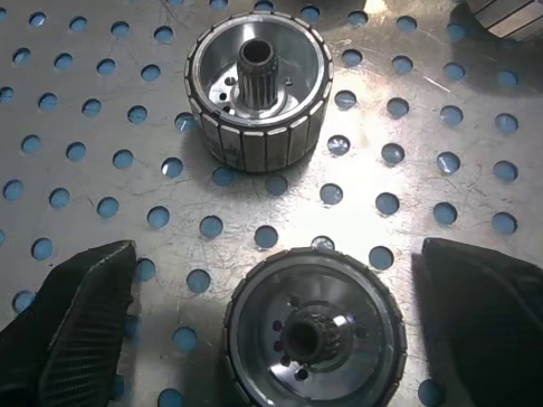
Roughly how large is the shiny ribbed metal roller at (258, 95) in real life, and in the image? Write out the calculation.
Actual span ~ 3.9 cm
Edge pixels: (258, 12), (258, 171)
Span in the image = 171 - 12 = 159 px
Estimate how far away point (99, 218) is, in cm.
11.9
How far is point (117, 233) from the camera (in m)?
0.12
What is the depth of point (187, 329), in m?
0.11
